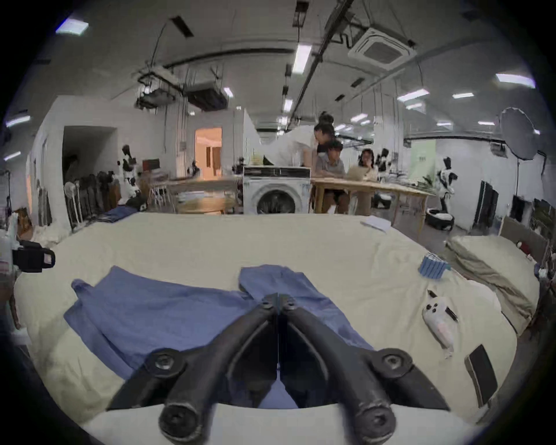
* **deeper of the spot at pixel (182, 107) and the spot at pixel (216, 90):** the spot at pixel (182, 107)
* **the spot at pixel (293, 195) → the spot at pixel (326, 208) length:** 2.6 feet
* **distance from the spot at pixel (244, 79) to the spot at pixel (216, 90):** 10.4 feet
* **the spot at pixel (412, 237) → the spot at pixel (173, 138) length:** 23.8 feet
* **closest between the spot at pixel (173, 138) and the spot at pixel (412, 237):** the spot at pixel (412, 237)
